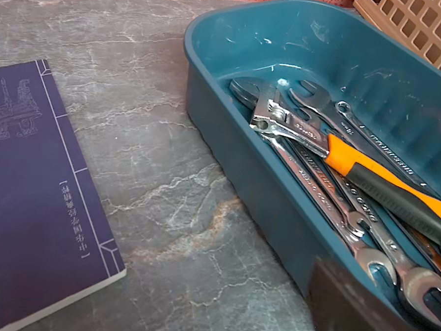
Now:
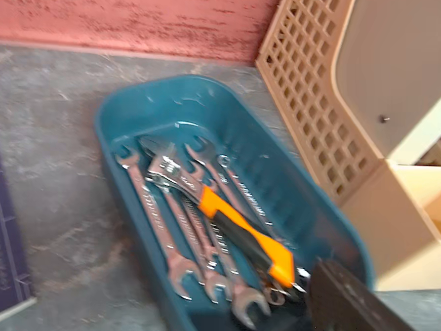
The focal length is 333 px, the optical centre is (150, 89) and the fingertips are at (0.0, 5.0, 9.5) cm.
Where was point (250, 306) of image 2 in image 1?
[428, 294]
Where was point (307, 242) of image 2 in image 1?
out of view
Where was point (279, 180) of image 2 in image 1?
[430, 129]
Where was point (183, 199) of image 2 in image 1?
[301, 151]
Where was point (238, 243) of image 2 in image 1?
[391, 208]
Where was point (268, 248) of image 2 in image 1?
out of view
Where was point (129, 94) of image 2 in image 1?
[223, 18]
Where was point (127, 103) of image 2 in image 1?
[217, 35]
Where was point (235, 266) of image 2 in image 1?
[391, 237]
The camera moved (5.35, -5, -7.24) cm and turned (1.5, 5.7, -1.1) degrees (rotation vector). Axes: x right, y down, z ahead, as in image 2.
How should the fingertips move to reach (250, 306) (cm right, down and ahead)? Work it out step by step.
Same point in image 1: (428, 294)
Lens distortion: small
Without the rotation = (428, 294) rotated by (-1.5, -5.7, 1.1) degrees = (376, 295)
Parallax in x = 376 - 250 = 126 px
Pixels from centre = 376 - 150 = 226 px
Depth = (focal length * move right - pixels from centre * move ahead) / parallax = (333 * 5.35 - 226 * (-7.24)) / 126 = (1781.55 - (-1636.24)) / 126 = 3417.79 / 126 = 27.1 cm
Right of the camera ~ 8.2 cm
Down from the camera ~ 16.6 cm
Offset = (right, down, depth) - fingertips = (8.2, 16.6, 27.1) - (0.0, 5.0, 9.5) = (8.2, 11.6, 17.6) cm
Is that point where the fingertips would close? no
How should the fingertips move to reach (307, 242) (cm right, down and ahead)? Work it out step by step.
Same point in image 1: out of view, so can't triangulate
Depth ~ 30.4 cm
Right of the camera ~ 14.4 cm
Down from the camera ~ 13.1 cm
Offset = (right, down, depth) - fingertips = (14.4, 13.1, 30.4) - (0.0, 5.0, 9.5) = (14.4, 8.1, 20.9) cm
Is that point where the fingertips would close? no
